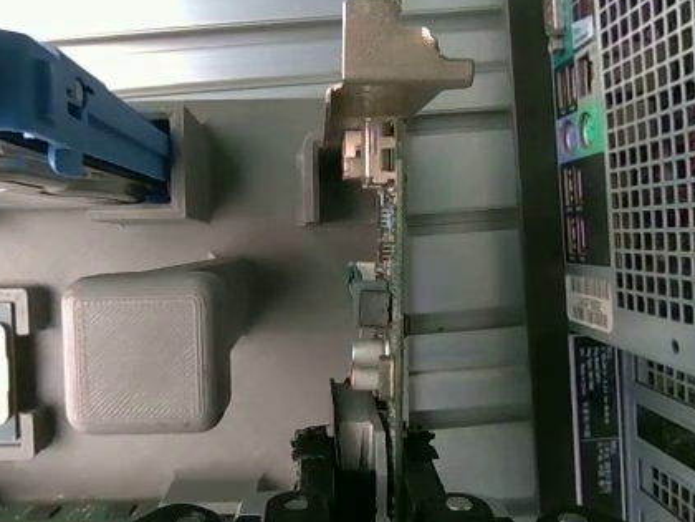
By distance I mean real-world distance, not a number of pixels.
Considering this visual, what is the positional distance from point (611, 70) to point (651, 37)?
0.066ft

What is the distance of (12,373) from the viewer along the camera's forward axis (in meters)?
0.24

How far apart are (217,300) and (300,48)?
6.52 inches

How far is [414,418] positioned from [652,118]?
14.5 cm

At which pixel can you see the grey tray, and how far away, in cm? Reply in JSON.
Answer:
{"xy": [270, 193], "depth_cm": 25.5}

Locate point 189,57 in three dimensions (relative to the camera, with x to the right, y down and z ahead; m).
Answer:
(-0.063, -0.081, 0.257)

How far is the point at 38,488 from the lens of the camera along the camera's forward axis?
10.00 inches

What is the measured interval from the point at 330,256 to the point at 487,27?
110mm

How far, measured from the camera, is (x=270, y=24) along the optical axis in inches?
10.12

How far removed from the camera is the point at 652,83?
7.10 inches

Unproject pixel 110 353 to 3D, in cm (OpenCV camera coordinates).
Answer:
(-4.3, 1.7, 11.5)

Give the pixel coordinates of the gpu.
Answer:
(388,259)

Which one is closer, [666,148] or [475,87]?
[666,148]

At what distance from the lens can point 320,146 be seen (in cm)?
21.7

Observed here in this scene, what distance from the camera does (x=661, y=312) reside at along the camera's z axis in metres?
0.18

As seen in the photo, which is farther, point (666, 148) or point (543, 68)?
point (543, 68)

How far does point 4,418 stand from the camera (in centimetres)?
23.7

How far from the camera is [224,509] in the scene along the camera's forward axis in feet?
0.76

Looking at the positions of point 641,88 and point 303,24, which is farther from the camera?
point 303,24
